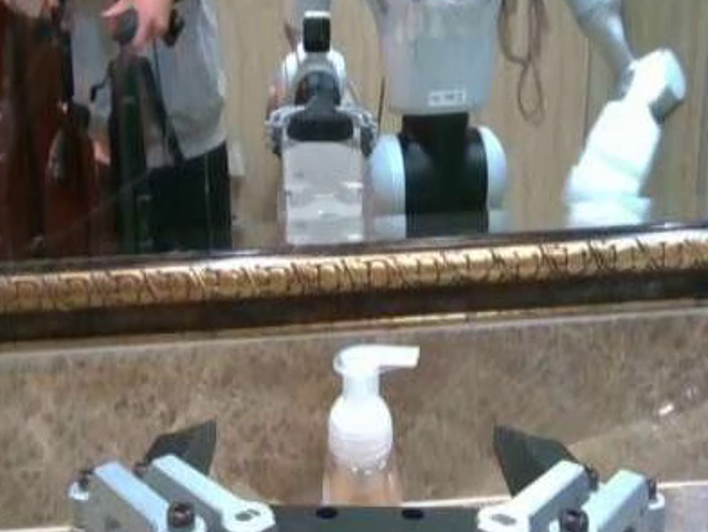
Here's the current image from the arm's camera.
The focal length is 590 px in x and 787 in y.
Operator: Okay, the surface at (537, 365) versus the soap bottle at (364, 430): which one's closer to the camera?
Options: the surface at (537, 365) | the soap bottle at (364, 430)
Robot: the soap bottle at (364, 430)
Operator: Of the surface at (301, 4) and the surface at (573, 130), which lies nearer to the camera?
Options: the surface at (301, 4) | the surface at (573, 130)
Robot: the surface at (301, 4)
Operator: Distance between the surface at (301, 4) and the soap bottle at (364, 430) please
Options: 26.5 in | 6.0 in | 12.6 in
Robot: 26.5 in
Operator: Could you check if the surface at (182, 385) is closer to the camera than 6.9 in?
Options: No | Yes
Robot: No
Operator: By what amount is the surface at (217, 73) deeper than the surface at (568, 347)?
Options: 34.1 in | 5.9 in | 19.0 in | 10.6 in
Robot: 34.1 in
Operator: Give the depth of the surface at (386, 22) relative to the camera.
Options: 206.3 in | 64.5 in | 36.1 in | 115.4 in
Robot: 36.1 in
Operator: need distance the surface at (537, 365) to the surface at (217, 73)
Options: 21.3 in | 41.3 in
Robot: 41.3 in
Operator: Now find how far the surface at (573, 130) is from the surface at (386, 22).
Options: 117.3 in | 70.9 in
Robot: 70.9 in
